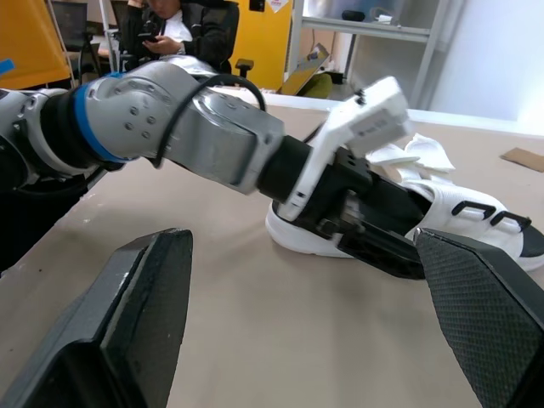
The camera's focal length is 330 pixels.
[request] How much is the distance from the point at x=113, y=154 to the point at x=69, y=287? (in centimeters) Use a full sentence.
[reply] Measured in 3D, the distance from the point at x=113, y=154 to the point at x=69, y=287 is 10.6 cm.
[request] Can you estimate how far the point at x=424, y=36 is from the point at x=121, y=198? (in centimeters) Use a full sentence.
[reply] Measured in 3D, the distance from the point at x=121, y=198 to the point at x=424, y=36 is 117.0 cm.
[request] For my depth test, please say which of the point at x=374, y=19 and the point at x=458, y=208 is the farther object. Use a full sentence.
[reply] In terms of distance to the camera, between the point at x=374, y=19 and the point at x=458, y=208 the larger belongs to the point at x=374, y=19.
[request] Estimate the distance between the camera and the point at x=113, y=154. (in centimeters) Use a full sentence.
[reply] The distance between the lens and the point at x=113, y=154 is 24.3 cm.
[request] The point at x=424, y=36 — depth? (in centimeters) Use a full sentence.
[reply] The image puts the point at x=424, y=36 at a depth of 111.0 cm.
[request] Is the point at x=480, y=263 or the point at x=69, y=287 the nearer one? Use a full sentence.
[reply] Of the point at x=480, y=263 and the point at x=69, y=287, the lower depth value goes to the point at x=480, y=263.
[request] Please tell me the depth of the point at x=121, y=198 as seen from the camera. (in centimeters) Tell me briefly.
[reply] The depth of the point at x=121, y=198 is 35.0 cm.
